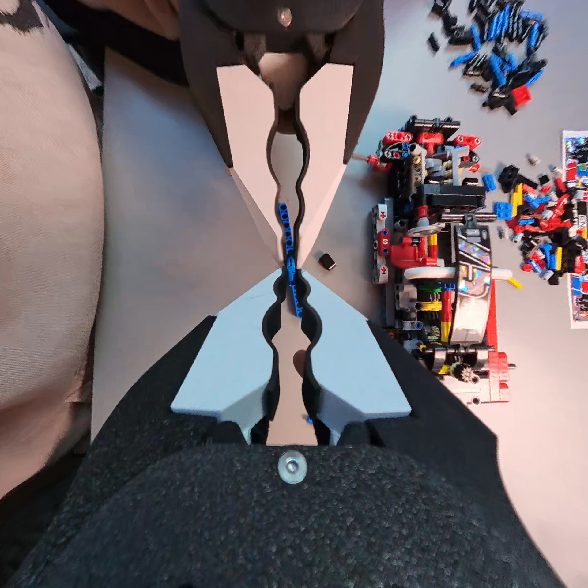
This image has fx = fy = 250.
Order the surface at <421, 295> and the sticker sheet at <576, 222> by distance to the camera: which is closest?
the surface at <421, 295>
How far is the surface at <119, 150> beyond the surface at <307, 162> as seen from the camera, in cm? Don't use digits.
nine centimetres
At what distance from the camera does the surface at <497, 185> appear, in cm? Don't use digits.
twenty-five centimetres
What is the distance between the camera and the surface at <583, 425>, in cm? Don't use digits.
twenty-five centimetres
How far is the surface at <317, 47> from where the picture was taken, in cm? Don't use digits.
eleven centimetres
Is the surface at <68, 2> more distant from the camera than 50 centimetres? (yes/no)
no
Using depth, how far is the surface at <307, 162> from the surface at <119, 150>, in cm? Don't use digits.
nineteen centimetres
